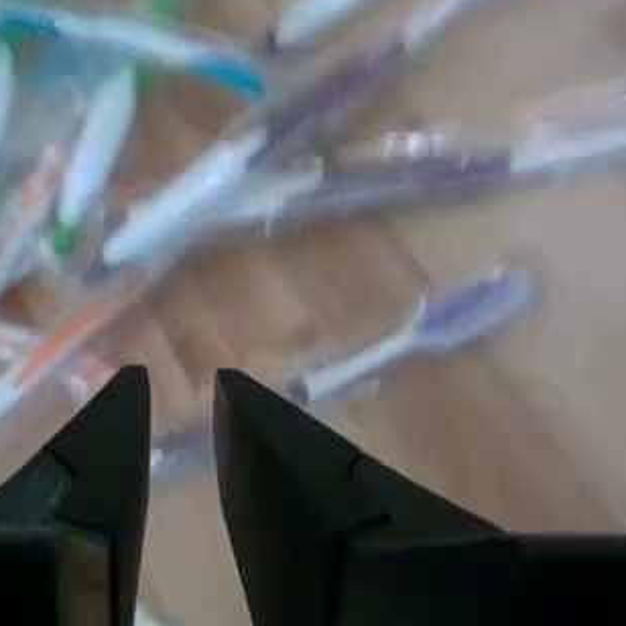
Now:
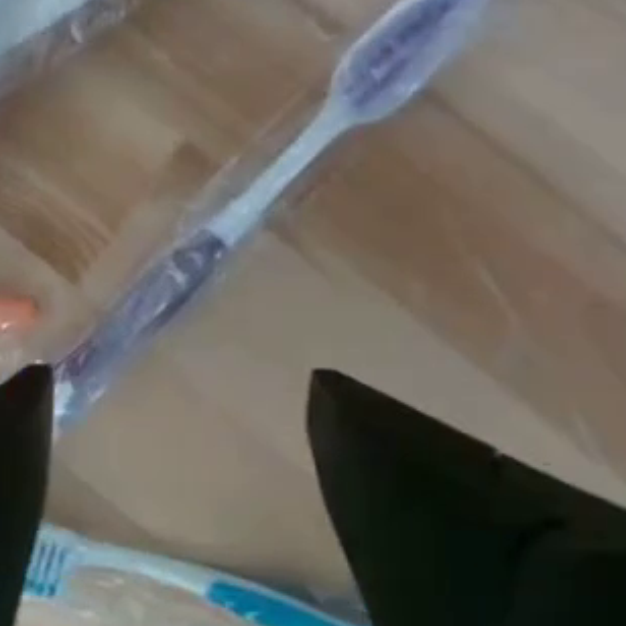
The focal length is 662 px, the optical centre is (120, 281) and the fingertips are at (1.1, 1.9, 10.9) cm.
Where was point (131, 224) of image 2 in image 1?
[252, 360]
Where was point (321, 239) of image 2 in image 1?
[373, 416]
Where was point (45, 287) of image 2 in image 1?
[172, 384]
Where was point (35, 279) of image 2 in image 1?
[168, 376]
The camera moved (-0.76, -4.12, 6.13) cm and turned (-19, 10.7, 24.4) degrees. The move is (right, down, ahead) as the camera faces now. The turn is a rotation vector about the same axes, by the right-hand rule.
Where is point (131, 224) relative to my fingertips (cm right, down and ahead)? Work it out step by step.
In image 1: (252, 360)
Lens distortion: small
With the camera's turn undone = (252, 360) rotated by (19, -10.7, -24.4) degrees = (105, 108)
Disparity in y = 108 − 224 = -116 px
Pixels from centre = 108 − 281 = -173 px
Depth = (focal length × move down − pixels from centre × move ahead) / disparity = (662 × (-4.12) − (-173) × 6.13) / (-116) = (-2727.44 − (-1060.49)) / (-116) = -1666.95 / (-116) = 14.4 cm
Right of the camera = (x − centre x) × depth / focal length = (131 − 120) × 14.4 / 662 = 0.2 cm
Down from the camera = (y − centre y) × depth / focal length = (224 − 281) × 14.4 / 662 = -1.2 cm
From the fingertips = (right, down, depth) − fingertips = (0.2, -1.2, 14.4) − (1.1, 1.9, 10.9) = (-0.9, -3.1, 3.5) cm
Between the fingers? no
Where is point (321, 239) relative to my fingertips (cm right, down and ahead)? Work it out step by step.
In image 1: (373, 416)
Lens distortion: small
With the camera's turn undone = (373, 416) rotated by (19, -10.7, -24.4) degrees = (230, 112)
Disparity in y = 112 − 239 = -127 px
Pixels from centre = 112 − 281 = -169 px
Depth = (focal length × move down − pixels from centre × move ahead) / disparity = (662 × (-4.12) − (-169) × 6.13) / (-127) = (-2727.44 − (-1035.97)) / (-127) = -1691.47 / (-127) = 13.3 cm
Right of the camera = (x − centre x) × depth / focal length = (321 − 120) × 13.3 / 662 = 4.0 cm
Down from the camera = (y − centre y) × depth / focal length = (239 − 281) × 13.3 / 662 = -0.8 cm
From the fingertips = (right, down, depth) − fingertips = (4.0, -0.8, 13.3) − (1.1, 1.9, 10.9) = (2.9, -2.7, 2.4) cm
Between the fingers? no
